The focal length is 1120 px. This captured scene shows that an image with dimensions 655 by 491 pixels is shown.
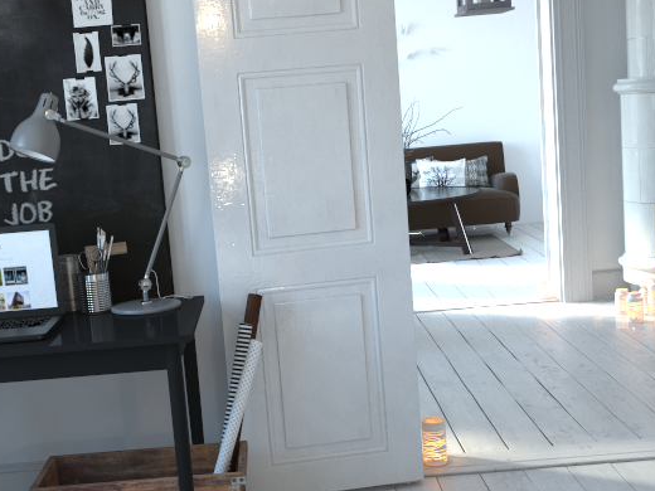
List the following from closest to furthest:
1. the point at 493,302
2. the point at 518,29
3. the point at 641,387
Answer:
1. the point at 641,387
2. the point at 493,302
3. the point at 518,29

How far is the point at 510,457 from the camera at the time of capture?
4165 millimetres

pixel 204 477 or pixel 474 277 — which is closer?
pixel 204 477

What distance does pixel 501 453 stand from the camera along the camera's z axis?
4.21 metres

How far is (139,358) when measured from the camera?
3.20 m

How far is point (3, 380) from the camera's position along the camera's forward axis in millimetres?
3186

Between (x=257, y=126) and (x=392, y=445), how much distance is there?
1.21m

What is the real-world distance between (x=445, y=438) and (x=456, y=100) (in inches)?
280

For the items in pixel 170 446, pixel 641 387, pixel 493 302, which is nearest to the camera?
pixel 170 446

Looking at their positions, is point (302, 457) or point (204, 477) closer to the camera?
point (204, 477)

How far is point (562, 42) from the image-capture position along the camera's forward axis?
6.84 meters

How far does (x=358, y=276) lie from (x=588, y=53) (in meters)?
3.64

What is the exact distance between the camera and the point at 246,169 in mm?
3712

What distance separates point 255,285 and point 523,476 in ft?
3.91

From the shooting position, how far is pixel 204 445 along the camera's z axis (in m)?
3.68

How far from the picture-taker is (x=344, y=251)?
150 inches

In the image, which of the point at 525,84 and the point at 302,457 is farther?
the point at 525,84

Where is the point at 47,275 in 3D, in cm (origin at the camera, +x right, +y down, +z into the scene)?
(-89, 9, 349)

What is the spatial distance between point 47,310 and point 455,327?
11.4ft

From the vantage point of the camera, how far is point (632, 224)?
6.69 metres

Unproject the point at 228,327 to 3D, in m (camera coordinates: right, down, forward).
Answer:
(-0.33, 0.28, 3.76)

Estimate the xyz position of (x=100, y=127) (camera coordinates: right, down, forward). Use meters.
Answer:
(-0.77, -0.40, 3.76)

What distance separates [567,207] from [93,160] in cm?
391
